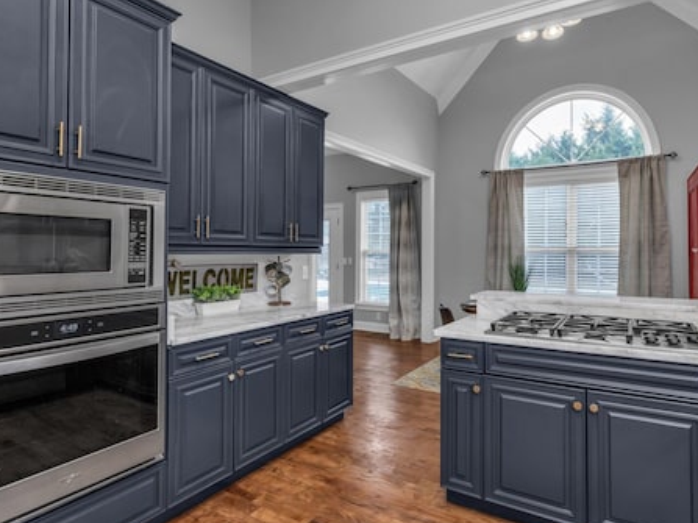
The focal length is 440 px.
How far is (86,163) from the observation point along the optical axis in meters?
1.91

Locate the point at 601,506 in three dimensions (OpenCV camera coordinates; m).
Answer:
(1.13, 1.09, 1.86)

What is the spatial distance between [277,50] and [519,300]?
7.95ft

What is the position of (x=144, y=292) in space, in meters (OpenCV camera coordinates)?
(-0.92, 0.14, 2.09)

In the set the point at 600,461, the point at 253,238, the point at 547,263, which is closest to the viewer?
the point at 600,461

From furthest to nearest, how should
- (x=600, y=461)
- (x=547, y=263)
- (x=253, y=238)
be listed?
(x=547, y=263) > (x=253, y=238) > (x=600, y=461)

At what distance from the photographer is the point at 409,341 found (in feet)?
21.0

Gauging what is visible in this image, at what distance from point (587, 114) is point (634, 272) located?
2.05 m

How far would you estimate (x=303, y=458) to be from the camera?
114 inches

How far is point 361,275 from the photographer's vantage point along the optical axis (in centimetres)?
718

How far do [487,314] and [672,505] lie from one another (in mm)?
1309

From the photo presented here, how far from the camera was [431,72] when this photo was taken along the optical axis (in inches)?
221

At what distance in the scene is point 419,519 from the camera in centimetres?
219

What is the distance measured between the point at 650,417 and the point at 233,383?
207 cm

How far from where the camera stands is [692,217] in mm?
3632

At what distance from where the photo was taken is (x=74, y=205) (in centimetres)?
185

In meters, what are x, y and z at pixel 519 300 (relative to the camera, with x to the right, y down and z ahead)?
(1.09, 0.25, 2.67)

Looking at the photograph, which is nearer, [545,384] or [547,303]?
[545,384]

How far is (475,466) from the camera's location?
7.18 feet

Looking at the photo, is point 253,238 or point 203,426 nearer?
point 203,426

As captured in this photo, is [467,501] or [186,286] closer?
[467,501]

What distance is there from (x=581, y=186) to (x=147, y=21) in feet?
16.5

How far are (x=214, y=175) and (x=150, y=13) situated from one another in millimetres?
889
